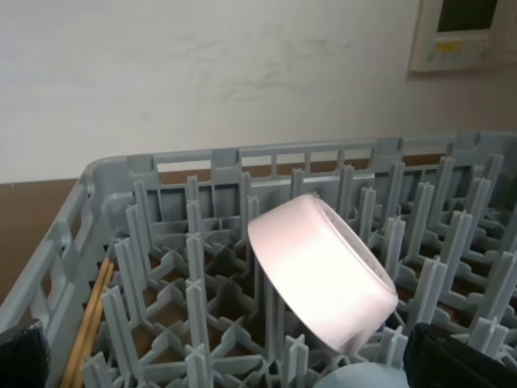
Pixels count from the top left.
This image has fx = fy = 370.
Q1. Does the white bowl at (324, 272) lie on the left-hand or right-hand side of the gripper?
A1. right

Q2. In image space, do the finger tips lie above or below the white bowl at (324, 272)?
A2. below

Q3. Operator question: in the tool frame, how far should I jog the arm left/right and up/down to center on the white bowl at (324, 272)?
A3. 6.1 cm right, 5.8 cm down

